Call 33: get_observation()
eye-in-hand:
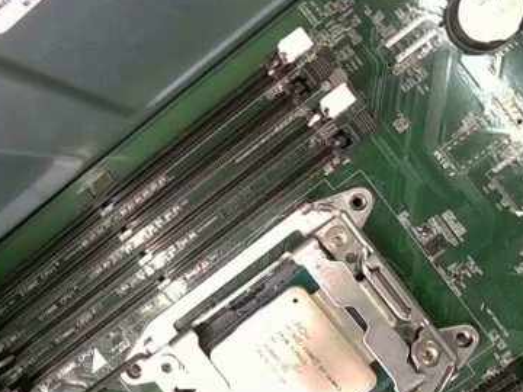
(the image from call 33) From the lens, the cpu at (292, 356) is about 18.2 centimeters away.
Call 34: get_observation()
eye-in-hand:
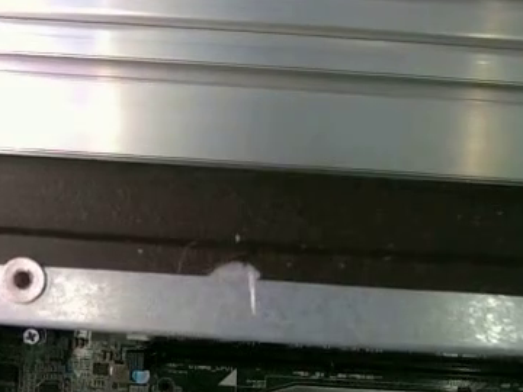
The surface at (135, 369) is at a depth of 20.0 centimeters.
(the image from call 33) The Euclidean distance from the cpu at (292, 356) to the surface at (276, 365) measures 0.6 centimeters.
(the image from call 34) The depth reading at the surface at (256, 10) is 24.5 centimeters.
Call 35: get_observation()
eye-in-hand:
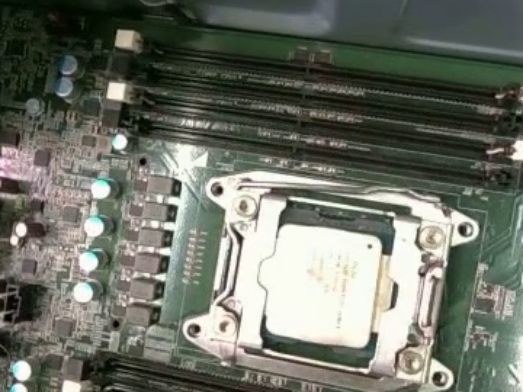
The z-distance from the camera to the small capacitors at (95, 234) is 22.1 centimeters.
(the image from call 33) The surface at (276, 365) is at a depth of 18.2 centimeters.
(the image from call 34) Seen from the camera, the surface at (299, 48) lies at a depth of 24.8 centimeters.
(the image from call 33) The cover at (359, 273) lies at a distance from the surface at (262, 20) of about 8.5 centimeters.
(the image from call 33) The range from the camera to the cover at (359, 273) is 18.3 centimeters.
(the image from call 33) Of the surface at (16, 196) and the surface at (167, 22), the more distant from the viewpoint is the surface at (16, 196).
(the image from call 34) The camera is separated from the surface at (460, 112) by 25.0 centimeters.
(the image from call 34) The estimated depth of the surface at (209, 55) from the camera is 24.7 centimeters.
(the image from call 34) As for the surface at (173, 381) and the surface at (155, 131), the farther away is the surface at (155, 131).
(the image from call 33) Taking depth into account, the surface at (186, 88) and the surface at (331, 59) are 4.7 centimeters apart.
